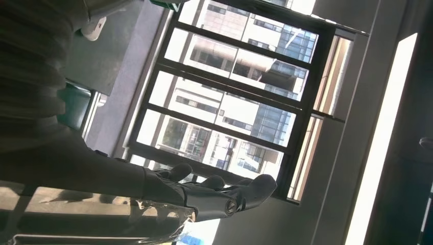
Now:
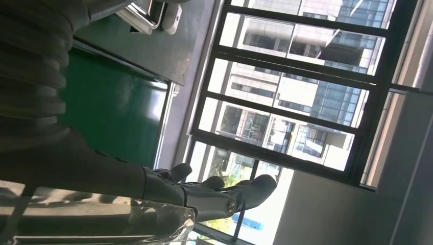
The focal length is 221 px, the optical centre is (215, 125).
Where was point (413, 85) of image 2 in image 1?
[329, 112]
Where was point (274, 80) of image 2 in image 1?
[217, 98]
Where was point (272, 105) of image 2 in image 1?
[214, 122]
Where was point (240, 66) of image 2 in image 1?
[185, 81]
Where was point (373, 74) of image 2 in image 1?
[299, 100]
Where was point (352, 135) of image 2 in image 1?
[282, 153]
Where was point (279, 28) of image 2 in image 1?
[226, 49]
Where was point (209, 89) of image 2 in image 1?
[150, 101]
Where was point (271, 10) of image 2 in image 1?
[217, 32]
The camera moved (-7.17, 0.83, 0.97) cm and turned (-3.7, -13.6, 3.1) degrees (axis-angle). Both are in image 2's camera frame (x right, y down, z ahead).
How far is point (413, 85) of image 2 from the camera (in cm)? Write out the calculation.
Match in image 1: (329, 112)
Lens distortion: small
Corrected for the turn = (329, 112) rotated by (3.7, 13.6, -3.1) degrees = (406, 85)
Shift in x = 406 − 413 = -7 px, too small to triangulate
Depth ≈ 228.1 cm
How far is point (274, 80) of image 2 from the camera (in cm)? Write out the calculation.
Match in image 1: (217, 98)
Lens distortion: small
Corrected for the turn = (217, 98) rotated by (3.7, 13.6, -3.1) degrees = (269, 81)
Shift in x = 269 − 274 = -5 px, too small to triangulate
Depth ≈ 269.3 cm
